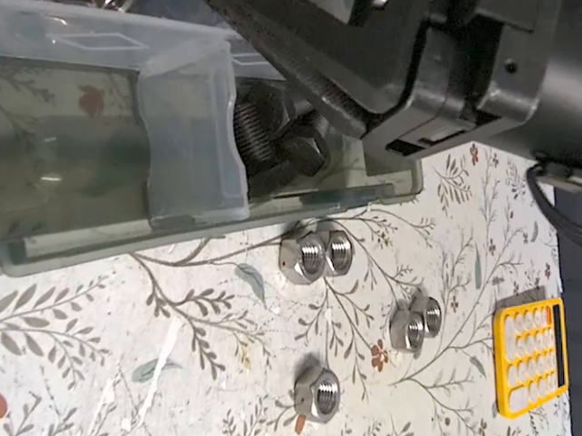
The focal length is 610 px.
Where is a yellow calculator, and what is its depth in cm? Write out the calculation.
Pixel: (528, 325)
Edge pixels: (526, 303), (534, 407)
Size in the image = √((534 - 526)² + (407 - 303)²) = 104 px
Real size ≈ 8.9 cm
Depth = focal length × real size / size in the image = 610 × 8.9 / 104 = 52.2 cm
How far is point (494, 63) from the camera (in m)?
0.145
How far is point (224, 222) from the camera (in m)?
0.217
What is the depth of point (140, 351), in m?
0.243
